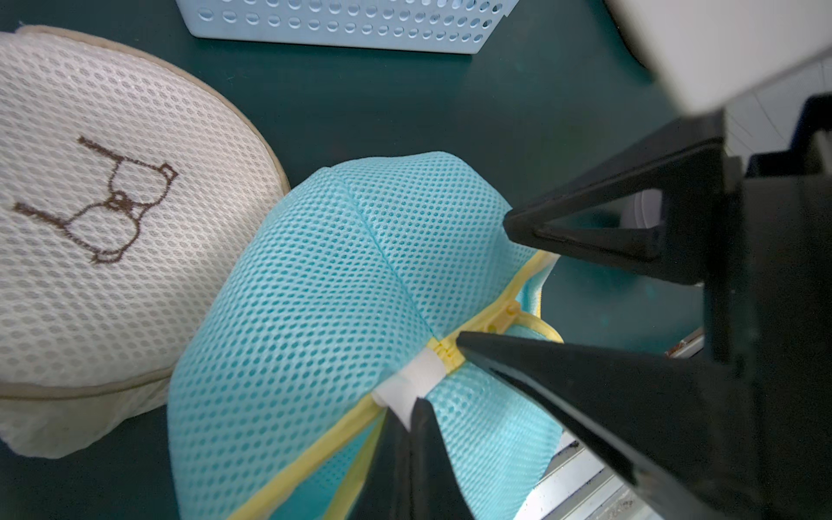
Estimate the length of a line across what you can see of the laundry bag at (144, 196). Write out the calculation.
Physical size ≈ 17.9 cm
Edge pixels: (144, 53), (144, 411)
Apparent size = 411 − 53 = 358 px
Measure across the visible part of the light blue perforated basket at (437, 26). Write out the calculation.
Physical size ≈ 25.3 cm
Edge pixels: (187, 27), (495, 27)
Apparent size = 495 − 187 = 308 px
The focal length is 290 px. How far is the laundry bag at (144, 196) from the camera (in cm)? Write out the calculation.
Depth = focal length × physical size ÷ apparent size = 290 × 17.9 ÷ 358 = 14.5 cm
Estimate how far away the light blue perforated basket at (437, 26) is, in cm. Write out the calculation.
Depth = focal length × physical size ÷ apparent size = 290 × 25.3 ÷ 308 = 23.8 cm
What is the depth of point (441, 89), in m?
0.292
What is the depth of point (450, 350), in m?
0.112
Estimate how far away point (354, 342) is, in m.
0.102
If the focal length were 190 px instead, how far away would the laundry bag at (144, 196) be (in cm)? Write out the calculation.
Depth = focal length × physical size ÷ apparent size = 190 × 17.9 ÷ 358 = 9.5 cm
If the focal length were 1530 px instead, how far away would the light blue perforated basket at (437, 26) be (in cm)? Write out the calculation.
Depth = focal length × physical size ÷ apparent size = 1530 × 25.3 ÷ 308 = 125.7 cm
